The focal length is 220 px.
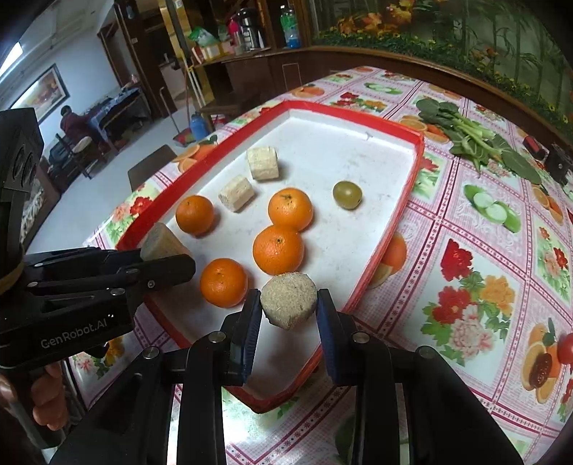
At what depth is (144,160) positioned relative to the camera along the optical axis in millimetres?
934

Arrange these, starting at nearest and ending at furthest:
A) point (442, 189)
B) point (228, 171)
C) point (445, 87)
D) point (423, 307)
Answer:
point (423, 307) < point (442, 189) < point (228, 171) < point (445, 87)

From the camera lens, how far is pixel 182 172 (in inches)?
10.23

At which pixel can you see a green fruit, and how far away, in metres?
[346,194], 0.176 metres

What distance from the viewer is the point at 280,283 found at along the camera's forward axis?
4.38 inches

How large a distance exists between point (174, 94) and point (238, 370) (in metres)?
4.68

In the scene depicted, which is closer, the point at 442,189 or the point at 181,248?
the point at 181,248

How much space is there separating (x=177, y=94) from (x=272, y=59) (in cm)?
342.1

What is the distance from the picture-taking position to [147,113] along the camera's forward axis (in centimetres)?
276.8

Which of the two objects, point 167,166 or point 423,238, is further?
point 167,166

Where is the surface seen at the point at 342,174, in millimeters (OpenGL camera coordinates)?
(57, 59, -214)

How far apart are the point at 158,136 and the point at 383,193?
2922 mm

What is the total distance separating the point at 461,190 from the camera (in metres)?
0.18

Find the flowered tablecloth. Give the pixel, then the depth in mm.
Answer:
[468, 272], 134 mm

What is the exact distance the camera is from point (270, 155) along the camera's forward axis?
0.659ft

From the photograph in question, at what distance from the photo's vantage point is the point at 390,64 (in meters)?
0.80

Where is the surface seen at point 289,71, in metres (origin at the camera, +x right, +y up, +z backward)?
(0.018, 1.001, -1.116)

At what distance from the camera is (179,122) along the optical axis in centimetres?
235.8

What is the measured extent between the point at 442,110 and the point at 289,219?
1.128ft

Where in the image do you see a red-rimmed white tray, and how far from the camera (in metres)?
[403, 199], 0.153 metres
